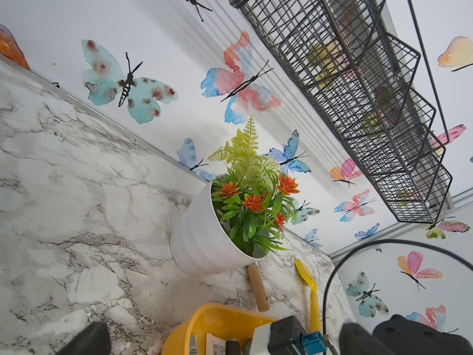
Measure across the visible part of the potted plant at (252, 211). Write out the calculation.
Physical size ≈ 11.5 cm
Opposite edges: (204, 188), (283, 226)
Apparent size = √((283 - 204)² + (226 - 188)²) = 88 px
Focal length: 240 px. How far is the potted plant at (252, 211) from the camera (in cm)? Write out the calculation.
Distance = focal length · physical size / apparent size = 240 · 11.5 / 88 = 31.4 cm
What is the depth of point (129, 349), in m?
0.265
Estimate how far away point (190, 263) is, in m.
0.349
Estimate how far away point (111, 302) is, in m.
0.275
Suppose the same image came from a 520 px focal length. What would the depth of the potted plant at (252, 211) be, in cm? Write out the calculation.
Distance = focal length · physical size / apparent size = 520 · 11.5 / 88 = 68.0 cm
